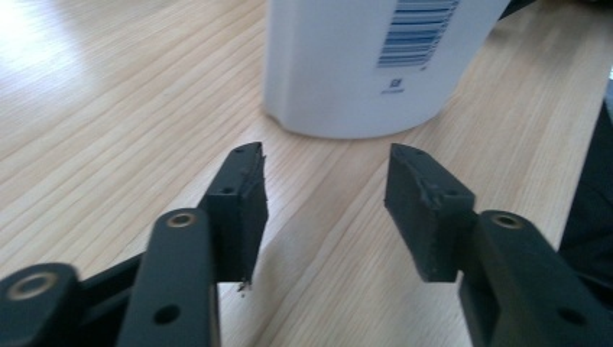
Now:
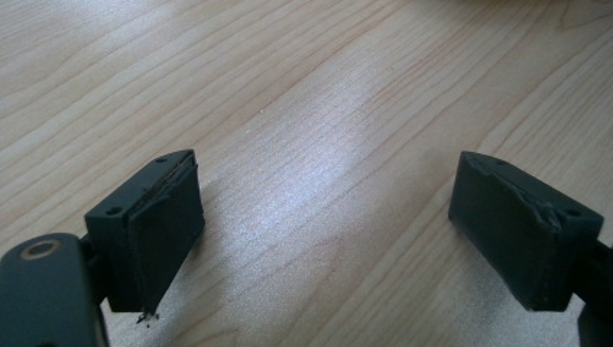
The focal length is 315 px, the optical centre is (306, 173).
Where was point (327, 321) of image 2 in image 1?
out of view
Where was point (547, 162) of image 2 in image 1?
[376, 249]
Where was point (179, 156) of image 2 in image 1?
on the gripper
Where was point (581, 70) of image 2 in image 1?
hidden
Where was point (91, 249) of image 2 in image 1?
on the gripper
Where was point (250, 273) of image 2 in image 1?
out of view
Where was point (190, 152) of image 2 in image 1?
on the gripper
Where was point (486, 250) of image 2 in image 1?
on the gripper
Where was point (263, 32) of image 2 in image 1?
[131, 160]
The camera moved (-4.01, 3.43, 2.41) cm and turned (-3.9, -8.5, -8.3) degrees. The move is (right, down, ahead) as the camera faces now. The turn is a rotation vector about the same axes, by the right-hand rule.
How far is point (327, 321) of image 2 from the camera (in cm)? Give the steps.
Match in image 1: out of view, so can't triangulate
Depth by eye ≈ 9.1 cm
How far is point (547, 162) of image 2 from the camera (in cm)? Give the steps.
Match in image 1: (376, 249)
Lens distortion: small
Without the rotation = (376, 249) rotated by (3.9, 8.5, 8.3) degrees = (415, 242)
Shift in x = 415 - 547 = -132 px
Pixels from centre = 415 - 306 = 109 px
Depth = (focal length × move right - pixels from centre × move ahead) / shift = (315 × (-4.01) - 109 × 2.41) / (-132) = (-1263.15 - 262.69) / (-132) = -1525.84 / (-132) = 11.6 cm
